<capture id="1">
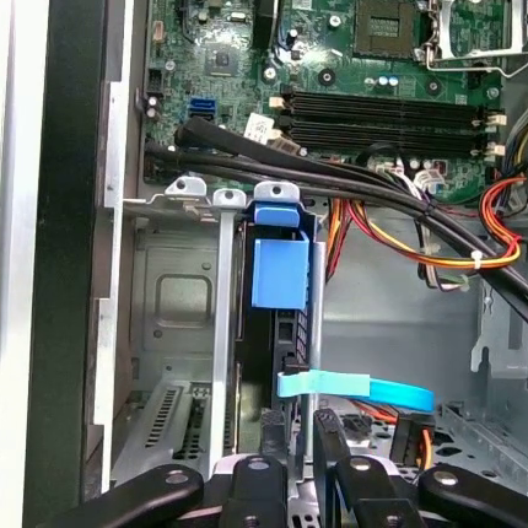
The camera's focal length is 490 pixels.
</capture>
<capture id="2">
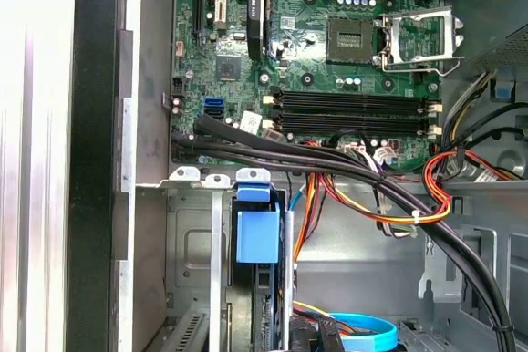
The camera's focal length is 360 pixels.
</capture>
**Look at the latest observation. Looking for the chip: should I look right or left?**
right

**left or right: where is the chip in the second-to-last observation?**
right

